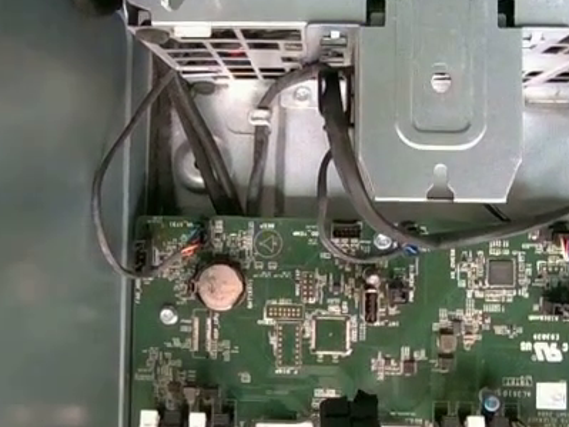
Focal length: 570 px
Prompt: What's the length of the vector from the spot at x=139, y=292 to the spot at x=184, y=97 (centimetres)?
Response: The real-world distance between the spot at x=139, y=292 and the spot at x=184, y=97 is approximately 9 cm.

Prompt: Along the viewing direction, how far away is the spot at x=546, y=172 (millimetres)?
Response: In camera coordinates, the spot at x=546, y=172 has a depth of 257 mm.

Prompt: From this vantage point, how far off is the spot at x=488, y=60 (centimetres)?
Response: The distance from the camera to the spot at x=488, y=60 is 16 cm.

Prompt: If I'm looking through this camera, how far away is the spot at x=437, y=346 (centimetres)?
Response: The distance from the camera to the spot at x=437, y=346 is 25 cm.

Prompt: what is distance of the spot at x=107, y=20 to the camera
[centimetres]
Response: Seen from the camera, the spot at x=107, y=20 lies at a depth of 22 cm.

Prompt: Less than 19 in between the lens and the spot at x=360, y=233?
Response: yes

